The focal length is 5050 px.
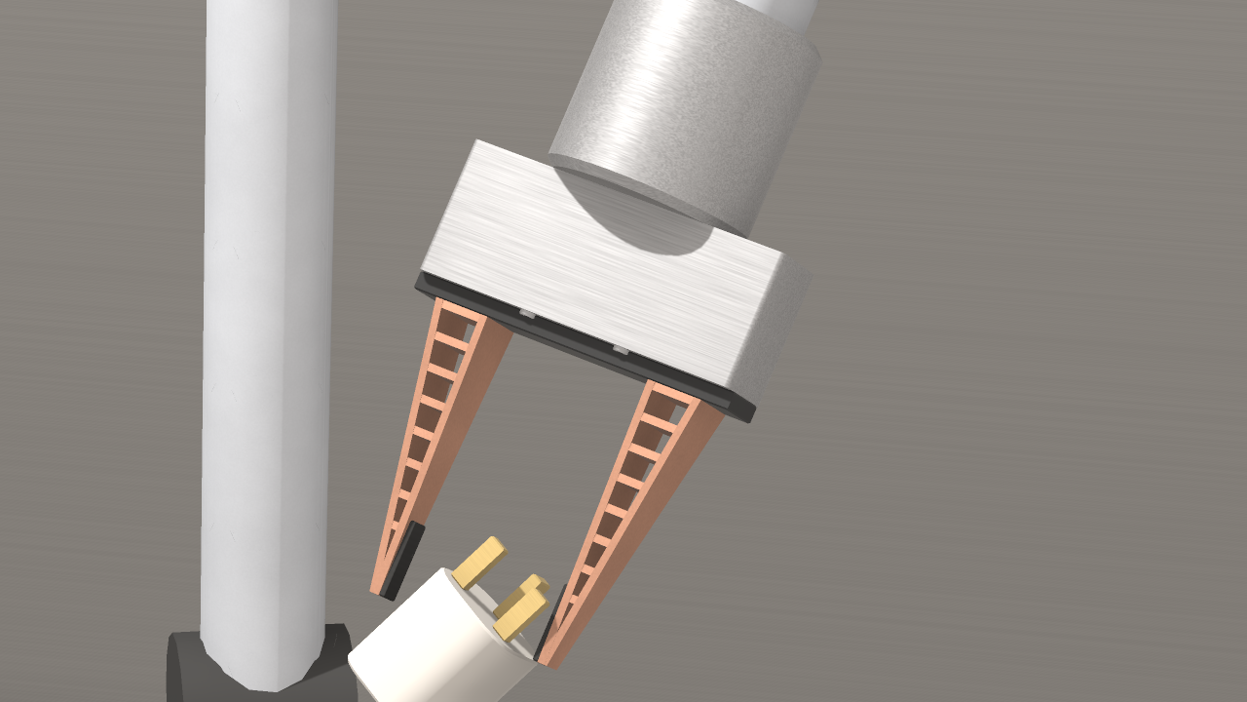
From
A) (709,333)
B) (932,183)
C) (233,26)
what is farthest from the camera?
(932,183)

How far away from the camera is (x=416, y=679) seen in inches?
60.28

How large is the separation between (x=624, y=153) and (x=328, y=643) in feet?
1.793

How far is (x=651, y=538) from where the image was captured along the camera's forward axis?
243.8 cm

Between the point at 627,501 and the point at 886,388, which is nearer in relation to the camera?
the point at 627,501

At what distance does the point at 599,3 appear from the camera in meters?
2.374

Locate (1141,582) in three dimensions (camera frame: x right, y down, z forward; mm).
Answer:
(245, 109, 2387)

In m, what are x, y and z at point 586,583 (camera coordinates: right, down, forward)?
(-0.011, 0.070, 1.533)

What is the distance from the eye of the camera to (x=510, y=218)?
5.125ft

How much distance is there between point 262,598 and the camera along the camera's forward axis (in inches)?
78.72

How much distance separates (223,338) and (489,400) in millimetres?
489

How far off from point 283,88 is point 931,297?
0.544 metres

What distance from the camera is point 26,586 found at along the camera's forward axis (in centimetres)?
252.2

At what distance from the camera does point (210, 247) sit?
76.77 inches

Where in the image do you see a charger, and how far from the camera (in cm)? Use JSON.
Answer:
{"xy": [453, 638], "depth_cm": 153.0}

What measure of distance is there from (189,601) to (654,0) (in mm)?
1015

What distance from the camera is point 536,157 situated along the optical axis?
7.879ft

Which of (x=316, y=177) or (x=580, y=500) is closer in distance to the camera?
(x=316, y=177)
